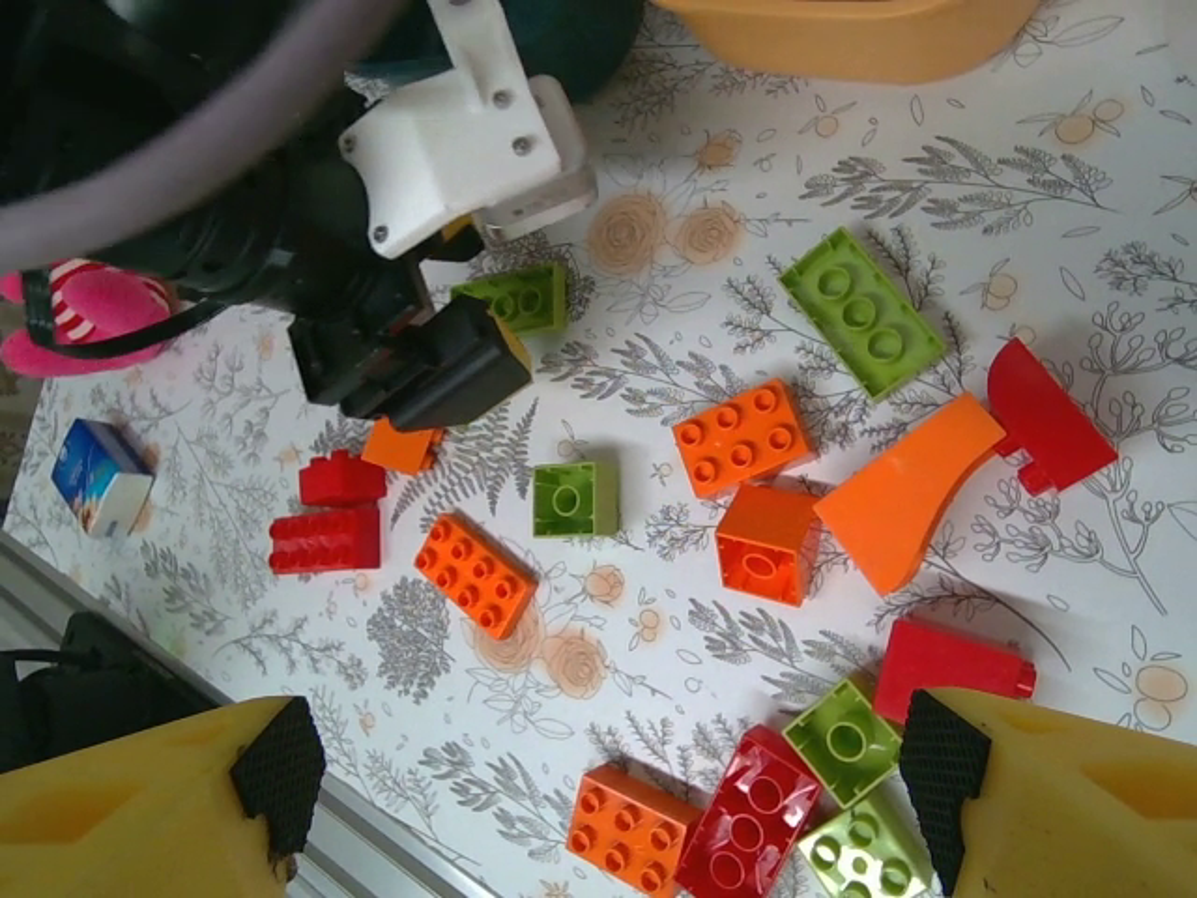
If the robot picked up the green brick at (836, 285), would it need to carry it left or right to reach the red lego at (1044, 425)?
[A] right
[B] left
[A]
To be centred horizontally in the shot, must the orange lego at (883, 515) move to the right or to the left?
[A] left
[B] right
[A]
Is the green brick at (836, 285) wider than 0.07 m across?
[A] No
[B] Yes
[A]
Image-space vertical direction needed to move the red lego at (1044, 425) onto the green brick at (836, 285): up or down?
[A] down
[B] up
[B]
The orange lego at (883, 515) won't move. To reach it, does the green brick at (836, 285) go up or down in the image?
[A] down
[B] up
[A]
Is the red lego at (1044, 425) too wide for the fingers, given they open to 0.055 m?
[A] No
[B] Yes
[A]
